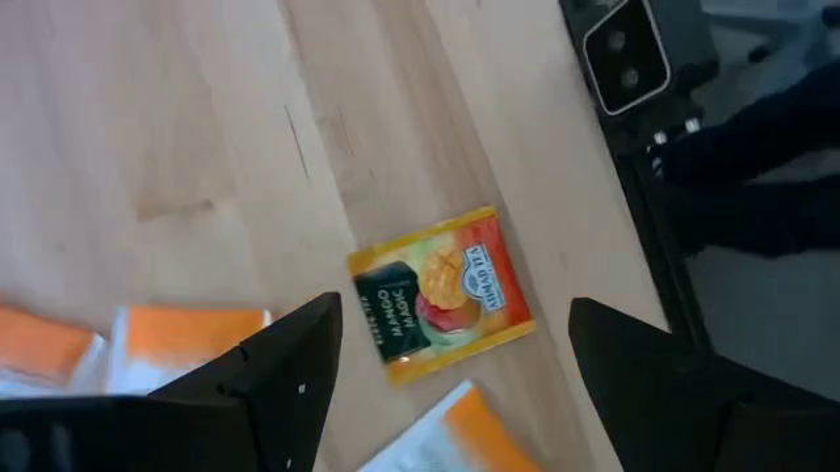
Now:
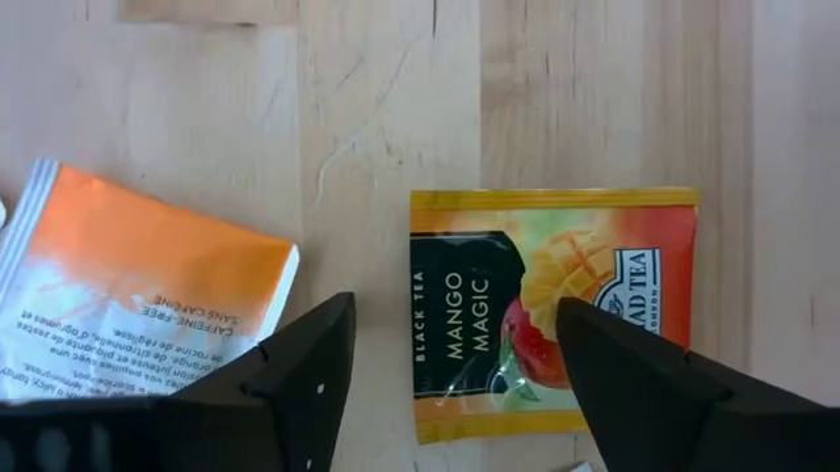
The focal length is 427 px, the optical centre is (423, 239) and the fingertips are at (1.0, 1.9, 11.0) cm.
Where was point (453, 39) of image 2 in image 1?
[318, 177]
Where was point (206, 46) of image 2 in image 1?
[189, 223]
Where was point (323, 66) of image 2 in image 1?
[254, 214]
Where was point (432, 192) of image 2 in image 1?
[357, 252]
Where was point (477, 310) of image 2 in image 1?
[400, 305]
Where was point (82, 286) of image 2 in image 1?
[160, 366]
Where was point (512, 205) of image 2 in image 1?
[401, 245]
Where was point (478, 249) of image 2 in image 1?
[390, 274]
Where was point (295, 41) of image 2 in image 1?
[237, 205]
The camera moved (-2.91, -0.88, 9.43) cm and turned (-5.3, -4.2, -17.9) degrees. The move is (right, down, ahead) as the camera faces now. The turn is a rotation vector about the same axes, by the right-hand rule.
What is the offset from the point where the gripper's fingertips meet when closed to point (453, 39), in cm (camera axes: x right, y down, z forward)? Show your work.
Match in image 1: (318, 177)
Lens distortion: small
With the camera's turn undone = (318, 177) rotated by (5.3, 4.2, 17.9) degrees = (379, 113)
Parallax in x = 379 − 453 = -74 px
Pixels from centre = 379 − 423 = -44 px
Depth = (focal length × move right − pixels from centre × move ahead) ÷ parallax = (427 × (-2.91) − (-44) × 9.43) ÷ (-74) = (-1242.57 − (-414.92)) ÷ (-74) = -827.65 ÷ (-74) = 11.2 cm
Right of the camera = (x − centre x) × depth ÷ focal length = (453 − 423) × 11.2 ÷ 427 = 0.8 cm
Down from the camera = (y − centre y) × depth ÷ focal length = (39 − 239) × 11.2 ÷ 427 = -5.2 cm
Offset = (right, down, depth) − fingertips = (0.8, -5.2, 11.2) − (1.0, 1.9, 11.0) = (-0.2, -7.1, 0.2) cm
Between the fingers? no
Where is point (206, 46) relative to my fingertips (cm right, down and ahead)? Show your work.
Match in image 1: (189, 223)
Lens distortion: small
With the camera's turn undone = (189, 223) rotated by (5.3, 4.2, 17.9) degrees = (246, 120)
Parallax in y = 120 − 46 = 74 px
Pixels from centre = 120 − 239 = -119 px
Depth = (focal length × move down − pixels from centre × move ahead) ÷ parallax = (427 × (-0.88) − (-119) × 9.43) ÷ 74 = (-375.76 − (-1122.17)) ÷ 74 = 746.41 ÷ 74 = 10.1 cm
Right of the camera = (x − centre x) × depth ÷ focal length = (206 − 423) × 10.1 ÷ 427 = -5.1 cm
Down from the camera = (y − centre y) × depth ÷ focal length = (46 − 239) × 10.1 ÷ 427 = -4.6 cm
Offset = (right, down, depth) − fingertips = (-5.1, -4.6, 10.1) − (1.0, 1.9, 11.0) = (-6.1, -6.5, -0.9) cm
Between the fingers? no
